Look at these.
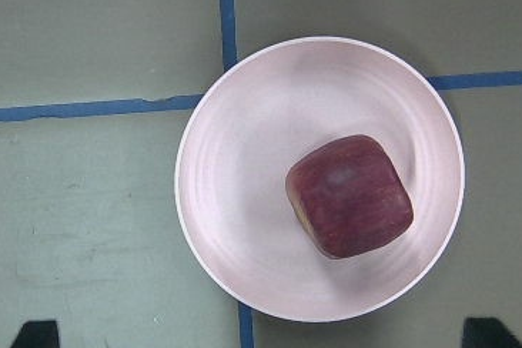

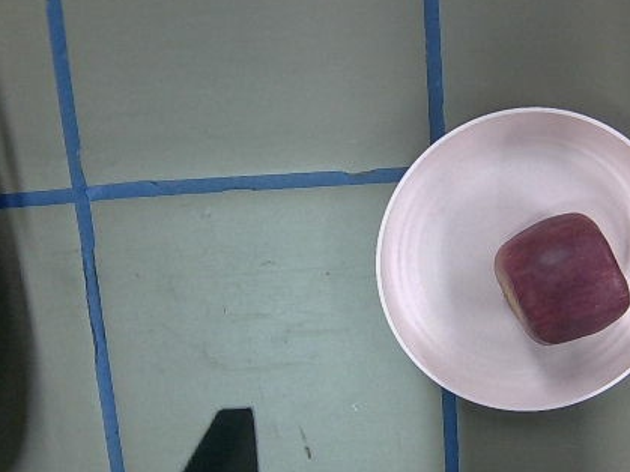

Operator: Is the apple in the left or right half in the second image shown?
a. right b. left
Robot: a
